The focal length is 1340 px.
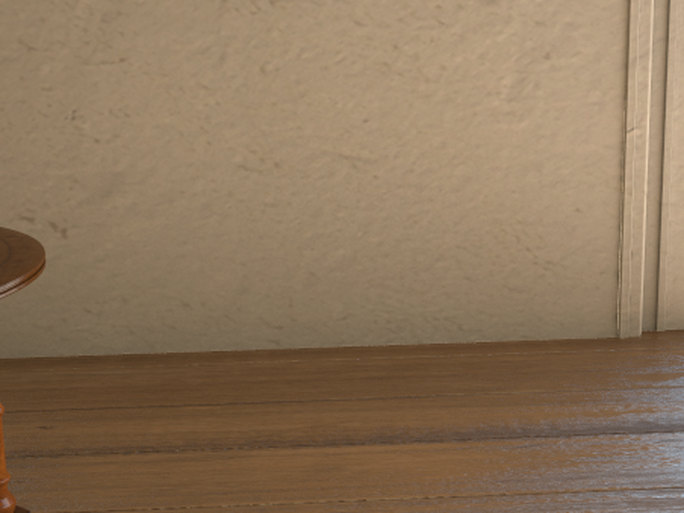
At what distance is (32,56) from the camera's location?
5524 mm

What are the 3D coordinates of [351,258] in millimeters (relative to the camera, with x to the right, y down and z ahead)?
(43, 8, 5766)

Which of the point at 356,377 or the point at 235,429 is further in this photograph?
the point at 356,377

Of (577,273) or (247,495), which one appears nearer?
(247,495)

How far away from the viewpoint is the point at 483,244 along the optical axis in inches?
228

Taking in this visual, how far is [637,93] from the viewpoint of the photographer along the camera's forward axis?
5671 mm

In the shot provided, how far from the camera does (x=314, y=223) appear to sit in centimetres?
572

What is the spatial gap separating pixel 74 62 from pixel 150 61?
306mm

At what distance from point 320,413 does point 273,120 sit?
1337mm

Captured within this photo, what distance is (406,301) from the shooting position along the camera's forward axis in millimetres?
5818

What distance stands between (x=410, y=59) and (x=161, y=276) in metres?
1.40

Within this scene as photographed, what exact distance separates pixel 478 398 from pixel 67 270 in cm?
186

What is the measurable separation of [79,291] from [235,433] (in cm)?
130

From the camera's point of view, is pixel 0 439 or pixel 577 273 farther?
pixel 577 273

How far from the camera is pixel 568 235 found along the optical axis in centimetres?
579

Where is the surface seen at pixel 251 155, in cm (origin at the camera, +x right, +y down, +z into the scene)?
(-38, -42, 565)

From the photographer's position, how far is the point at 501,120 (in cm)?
567

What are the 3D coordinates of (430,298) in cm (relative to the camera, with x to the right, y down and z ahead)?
(39, 19, 582)

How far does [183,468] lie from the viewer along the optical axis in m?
4.46

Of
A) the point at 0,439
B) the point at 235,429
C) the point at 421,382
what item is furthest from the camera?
the point at 421,382

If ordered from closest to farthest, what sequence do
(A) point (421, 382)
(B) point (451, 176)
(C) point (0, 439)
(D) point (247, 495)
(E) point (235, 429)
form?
1. (C) point (0, 439)
2. (D) point (247, 495)
3. (E) point (235, 429)
4. (A) point (421, 382)
5. (B) point (451, 176)

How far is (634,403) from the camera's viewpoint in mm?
5014

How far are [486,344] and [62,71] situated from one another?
83.6 inches
